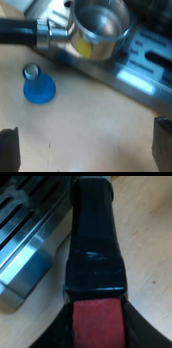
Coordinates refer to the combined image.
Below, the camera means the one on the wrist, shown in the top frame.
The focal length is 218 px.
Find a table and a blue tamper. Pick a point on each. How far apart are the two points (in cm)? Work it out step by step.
Table: pixel (88, 118), depth: about 34.1 cm
Blue tamper: pixel (38, 86), depth: about 31.4 cm
Difference across the image: about 8.7 cm
Depth difference = 34.1 - 31.4 = 2.7 cm
Total distance = sqrt(difference across the image^2 + depth difference^2) = sqrt(8.7^2 + 2.7^2) = 9.1 cm
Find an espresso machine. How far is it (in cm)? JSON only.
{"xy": [149, 71], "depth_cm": 30.5}
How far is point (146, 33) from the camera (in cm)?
32.7
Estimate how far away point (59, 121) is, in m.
0.339
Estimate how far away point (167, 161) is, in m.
0.092
